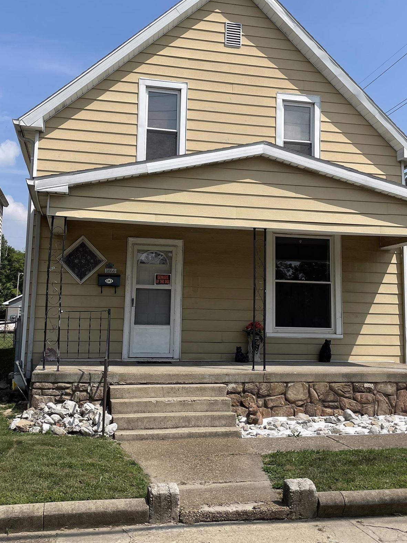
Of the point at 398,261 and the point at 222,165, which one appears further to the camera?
the point at 398,261

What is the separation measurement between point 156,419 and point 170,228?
150 inches

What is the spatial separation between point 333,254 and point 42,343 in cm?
543

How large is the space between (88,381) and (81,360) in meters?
1.63

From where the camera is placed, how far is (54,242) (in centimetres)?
1002

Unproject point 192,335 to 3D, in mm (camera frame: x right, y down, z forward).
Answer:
(-190, 1100, 10485)

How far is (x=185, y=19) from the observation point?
10.7m

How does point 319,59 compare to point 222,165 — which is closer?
point 222,165

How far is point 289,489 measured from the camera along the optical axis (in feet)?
16.6

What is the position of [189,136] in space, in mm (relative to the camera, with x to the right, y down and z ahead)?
(-249, -2408, 10559)

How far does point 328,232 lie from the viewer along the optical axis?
30.0 feet

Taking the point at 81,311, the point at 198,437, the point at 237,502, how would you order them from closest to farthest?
the point at 237,502 < the point at 198,437 < the point at 81,311

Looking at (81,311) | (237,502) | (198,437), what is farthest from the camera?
(81,311)

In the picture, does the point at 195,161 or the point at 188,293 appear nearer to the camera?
the point at 195,161

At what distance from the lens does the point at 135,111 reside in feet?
34.1

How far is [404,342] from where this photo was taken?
11.4 metres

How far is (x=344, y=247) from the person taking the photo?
1122 cm

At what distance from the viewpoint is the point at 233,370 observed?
8889 millimetres

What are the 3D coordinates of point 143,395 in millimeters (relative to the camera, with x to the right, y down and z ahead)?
(-800, 1649, 8083)

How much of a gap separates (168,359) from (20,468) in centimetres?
475

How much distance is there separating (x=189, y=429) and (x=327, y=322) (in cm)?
439

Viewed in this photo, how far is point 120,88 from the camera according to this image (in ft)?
33.8

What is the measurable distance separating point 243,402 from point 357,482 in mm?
3192
